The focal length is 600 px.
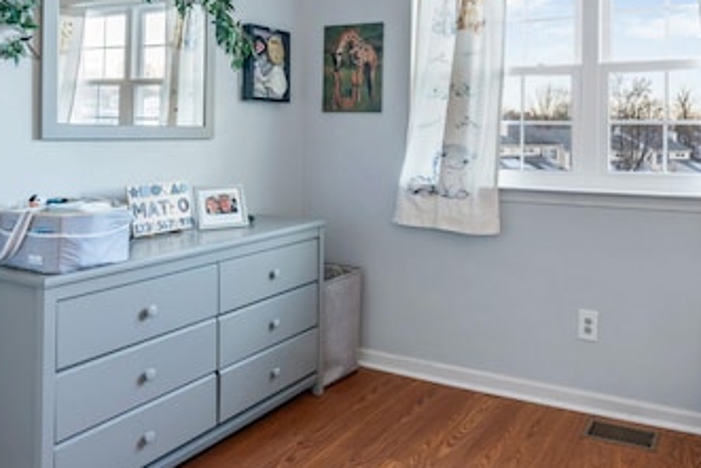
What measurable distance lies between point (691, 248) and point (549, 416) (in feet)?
3.16

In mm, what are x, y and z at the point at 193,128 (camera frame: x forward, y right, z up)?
(2790, -696, 493)

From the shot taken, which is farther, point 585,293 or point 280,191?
point 280,191

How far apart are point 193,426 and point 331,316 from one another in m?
0.88

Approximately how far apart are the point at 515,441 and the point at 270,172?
1.76m

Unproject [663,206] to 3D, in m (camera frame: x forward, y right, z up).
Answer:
(2.45, 1.34, 0.12)

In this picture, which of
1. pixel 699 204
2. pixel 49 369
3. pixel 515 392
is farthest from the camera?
pixel 515 392

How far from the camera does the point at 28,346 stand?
75.6 inches

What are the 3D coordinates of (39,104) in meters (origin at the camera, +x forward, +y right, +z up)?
(2.21, -1.08, 0.47)

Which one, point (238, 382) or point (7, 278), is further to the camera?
point (238, 382)

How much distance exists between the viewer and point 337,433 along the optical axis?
8.76 feet

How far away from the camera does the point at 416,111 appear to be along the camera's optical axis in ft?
9.67

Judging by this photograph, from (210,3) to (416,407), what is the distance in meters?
2.05

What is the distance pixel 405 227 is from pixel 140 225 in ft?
4.20

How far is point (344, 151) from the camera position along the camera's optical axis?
130 inches

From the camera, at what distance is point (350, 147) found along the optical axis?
3.26 meters

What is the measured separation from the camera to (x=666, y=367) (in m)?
2.55

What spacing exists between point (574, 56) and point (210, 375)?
2.06 m

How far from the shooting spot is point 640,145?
8.38 ft

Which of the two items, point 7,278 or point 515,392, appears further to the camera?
point 515,392

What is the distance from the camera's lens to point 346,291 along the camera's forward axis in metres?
3.16

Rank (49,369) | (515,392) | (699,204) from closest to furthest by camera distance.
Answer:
(49,369) → (699,204) → (515,392)

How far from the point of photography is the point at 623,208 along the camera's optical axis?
8.34ft
